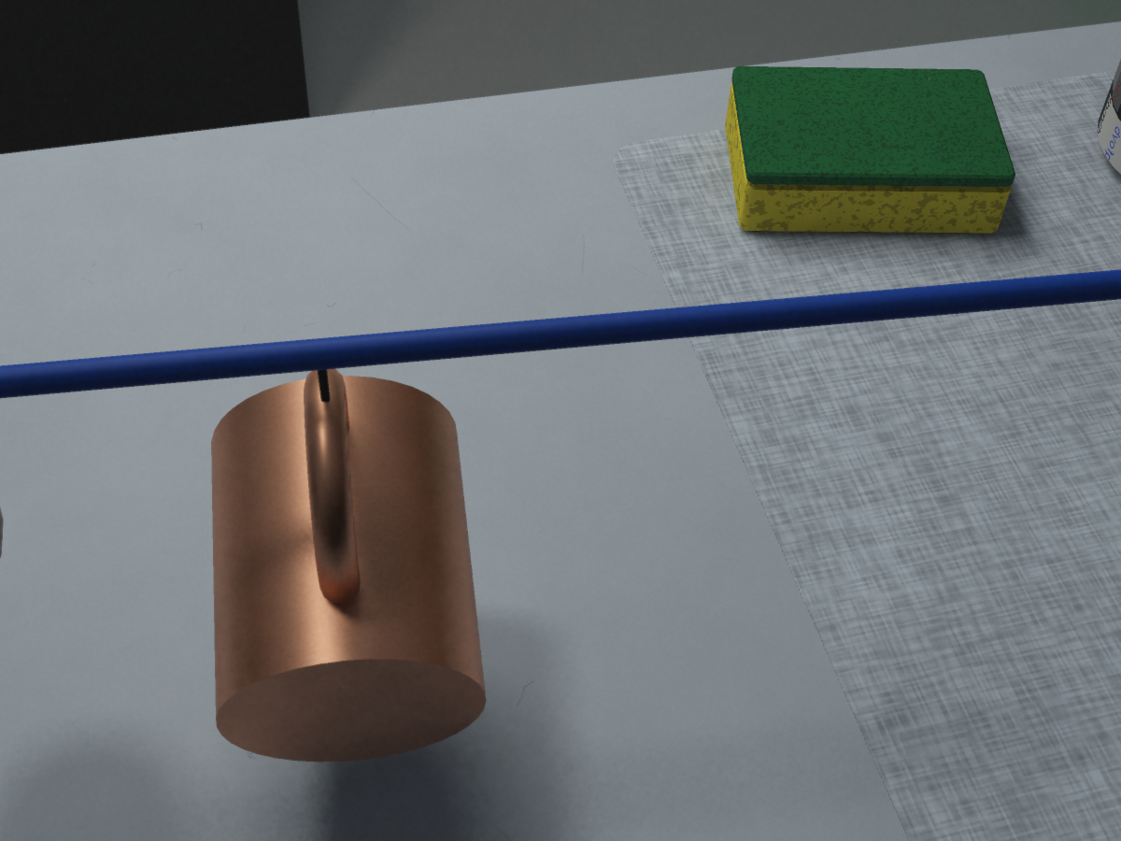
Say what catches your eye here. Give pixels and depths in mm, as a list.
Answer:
- mug (342, 612): 393 mm

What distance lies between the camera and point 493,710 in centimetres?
49.9

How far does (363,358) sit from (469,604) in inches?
3.29

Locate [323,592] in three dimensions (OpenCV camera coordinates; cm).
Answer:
(-5.8, 4.2, 39.2)

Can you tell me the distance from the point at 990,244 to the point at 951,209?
0.024 meters

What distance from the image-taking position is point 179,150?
66.5 centimetres

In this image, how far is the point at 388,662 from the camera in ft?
1.282

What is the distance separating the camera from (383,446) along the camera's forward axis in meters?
0.422

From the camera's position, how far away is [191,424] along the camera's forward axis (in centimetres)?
57.0

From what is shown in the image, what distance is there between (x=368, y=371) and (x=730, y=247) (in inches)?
6.11

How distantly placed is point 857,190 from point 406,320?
0.182 m

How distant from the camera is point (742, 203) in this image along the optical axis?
2.087 feet

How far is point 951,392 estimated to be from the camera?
592mm

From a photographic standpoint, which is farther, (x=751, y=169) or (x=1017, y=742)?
(x=751, y=169)

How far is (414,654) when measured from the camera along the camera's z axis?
0.393 m

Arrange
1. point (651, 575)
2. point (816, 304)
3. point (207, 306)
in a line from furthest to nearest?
point (207, 306)
point (651, 575)
point (816, 304)

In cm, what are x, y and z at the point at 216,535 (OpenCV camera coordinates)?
(-9.1, 3.1, 42.8)

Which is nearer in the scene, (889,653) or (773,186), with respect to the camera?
(889,653)
